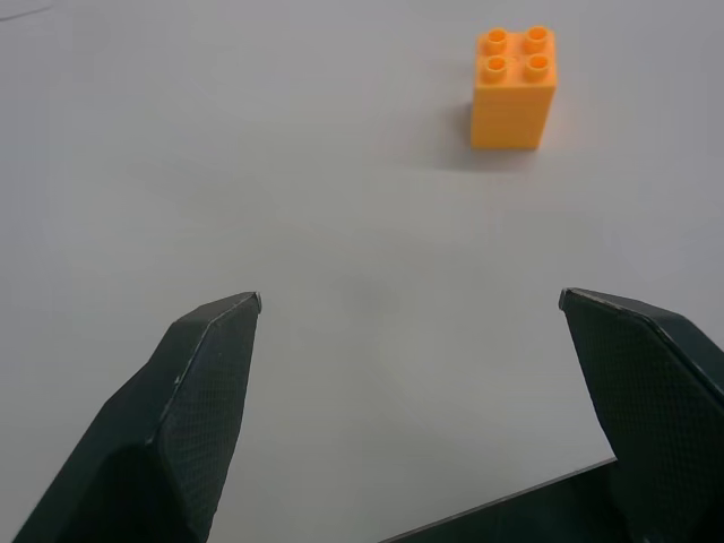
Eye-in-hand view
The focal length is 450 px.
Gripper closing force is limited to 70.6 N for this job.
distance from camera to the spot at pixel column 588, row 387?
0.088 metres

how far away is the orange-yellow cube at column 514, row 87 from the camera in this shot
0.171 metres

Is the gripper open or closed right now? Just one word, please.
Open

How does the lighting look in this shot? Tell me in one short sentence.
The lighting is soft and fairly even, with only faint shadows on the pale surface.

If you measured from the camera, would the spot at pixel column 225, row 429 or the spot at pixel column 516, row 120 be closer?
the spot at pixel column 225, row 429

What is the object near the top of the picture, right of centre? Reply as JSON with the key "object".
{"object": "toy building block"}

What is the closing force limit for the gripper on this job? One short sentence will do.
The gripper's closing force is limited to 70.6 N.

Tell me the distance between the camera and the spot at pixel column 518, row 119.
0.182 metres

